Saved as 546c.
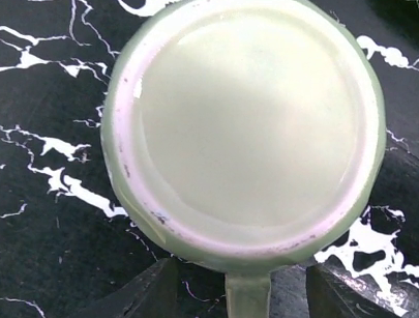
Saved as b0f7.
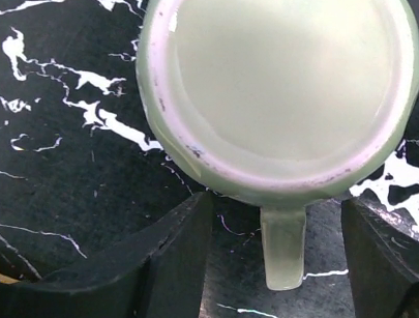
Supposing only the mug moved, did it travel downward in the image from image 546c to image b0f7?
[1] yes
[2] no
[2] no
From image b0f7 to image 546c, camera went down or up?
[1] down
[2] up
[2] up
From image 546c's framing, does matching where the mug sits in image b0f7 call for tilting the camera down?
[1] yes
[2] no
[1] yes
